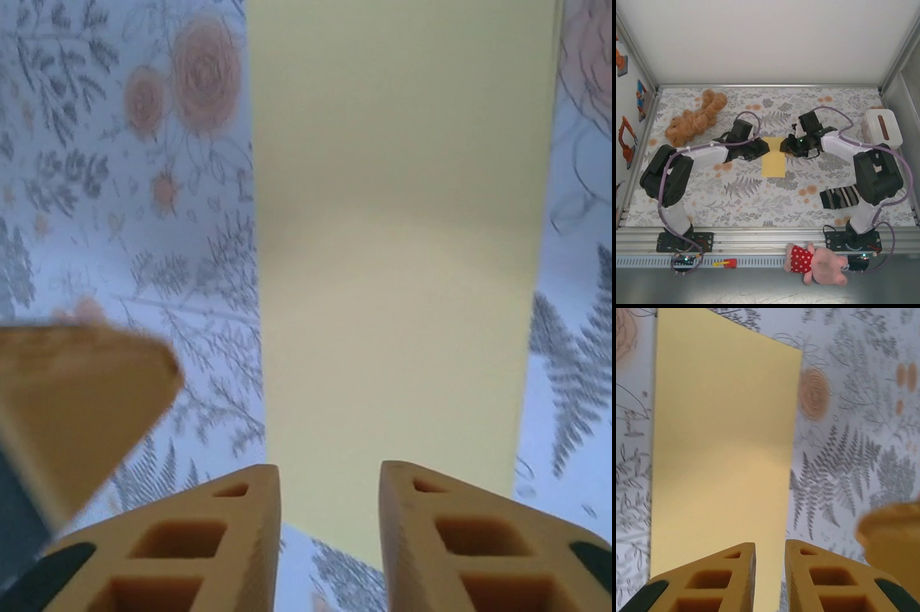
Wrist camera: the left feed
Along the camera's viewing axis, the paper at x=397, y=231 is 5.8 inches out.
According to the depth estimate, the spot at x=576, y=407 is 4.8 inches from the camera.
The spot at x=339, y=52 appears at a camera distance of 5.8 inches.
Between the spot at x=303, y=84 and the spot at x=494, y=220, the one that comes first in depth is the spot at x=494, y=220.
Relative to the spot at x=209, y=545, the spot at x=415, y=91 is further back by 2.3 inches.
